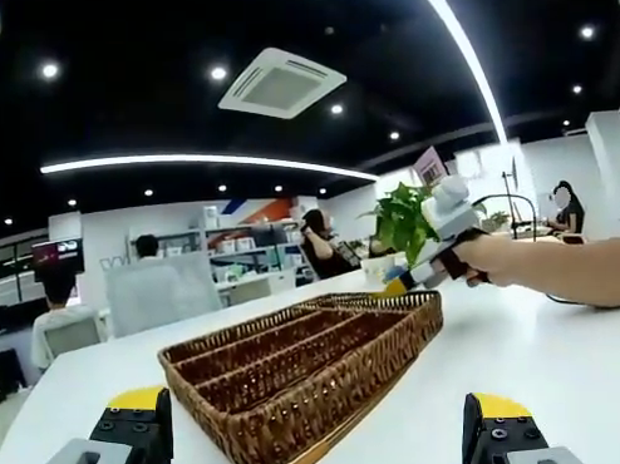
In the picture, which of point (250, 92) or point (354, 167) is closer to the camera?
point (250, 92)

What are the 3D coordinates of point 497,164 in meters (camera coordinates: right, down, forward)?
(3.219, -1.288, 3.671)

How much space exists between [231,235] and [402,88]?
3.516 m

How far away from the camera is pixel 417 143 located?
411.4cm

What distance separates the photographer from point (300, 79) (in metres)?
2.144

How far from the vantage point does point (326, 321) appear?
0.395 meters

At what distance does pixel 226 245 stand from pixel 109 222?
2133 mm

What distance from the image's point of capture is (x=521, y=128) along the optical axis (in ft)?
10.695

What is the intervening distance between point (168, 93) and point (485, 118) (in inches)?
169.22

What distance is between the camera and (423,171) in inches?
83.14

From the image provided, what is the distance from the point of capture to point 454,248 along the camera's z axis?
1.020 feet

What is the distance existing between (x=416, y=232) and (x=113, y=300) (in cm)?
107.2

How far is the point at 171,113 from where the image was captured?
2359 mm

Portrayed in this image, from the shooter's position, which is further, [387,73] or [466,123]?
[466,123]

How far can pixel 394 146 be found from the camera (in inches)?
168.58

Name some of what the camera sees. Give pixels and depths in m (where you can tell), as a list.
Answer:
- basket (306,361): 0.265 m
- brown stick (325,443): 0.146 m
- table (582,368)

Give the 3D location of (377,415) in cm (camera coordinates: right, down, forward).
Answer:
(5.5, 14.8, 17.3)
